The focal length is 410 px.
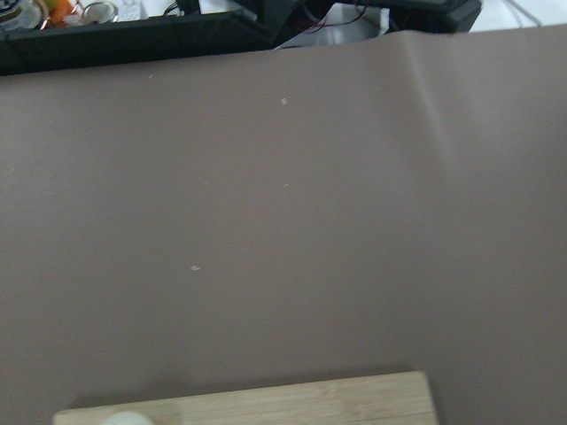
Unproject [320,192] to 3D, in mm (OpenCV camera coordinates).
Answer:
(39, -24, 439)

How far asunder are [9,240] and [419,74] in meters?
0.487

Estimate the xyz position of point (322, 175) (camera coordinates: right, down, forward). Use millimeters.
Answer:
(42, -42, 445)

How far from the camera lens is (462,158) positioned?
1.477 feet

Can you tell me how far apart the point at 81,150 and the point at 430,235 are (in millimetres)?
388

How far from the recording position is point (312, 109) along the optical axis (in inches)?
18.59

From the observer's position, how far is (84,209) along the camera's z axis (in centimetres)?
43.6

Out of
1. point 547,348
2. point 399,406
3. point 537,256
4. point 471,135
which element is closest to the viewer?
point 399,406

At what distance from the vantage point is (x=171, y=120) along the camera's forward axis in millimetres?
470

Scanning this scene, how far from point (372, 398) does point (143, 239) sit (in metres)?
0.268

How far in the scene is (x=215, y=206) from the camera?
1.429ft

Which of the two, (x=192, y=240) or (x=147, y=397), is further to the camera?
(x=192, y=240)

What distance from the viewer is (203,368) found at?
384 mm

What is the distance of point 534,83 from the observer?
48.0 cm

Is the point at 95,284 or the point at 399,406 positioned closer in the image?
the point at 399,406

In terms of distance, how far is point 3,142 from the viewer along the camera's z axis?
46.3 cm

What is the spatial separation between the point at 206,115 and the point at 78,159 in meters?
0.150

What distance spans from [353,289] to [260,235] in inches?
4.22

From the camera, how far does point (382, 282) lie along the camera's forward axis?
40.8 centimetres

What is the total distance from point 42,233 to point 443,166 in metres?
0.431

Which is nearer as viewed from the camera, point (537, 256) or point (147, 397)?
point (147, 397)

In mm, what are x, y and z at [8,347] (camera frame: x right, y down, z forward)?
(-263, 127, 391)

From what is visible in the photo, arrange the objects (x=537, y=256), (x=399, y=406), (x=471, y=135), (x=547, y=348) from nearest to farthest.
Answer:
1. (x=399, y=406)
2. (x=547, y=348)
3. (x=537, y=256)
4. (x=471, y=135)
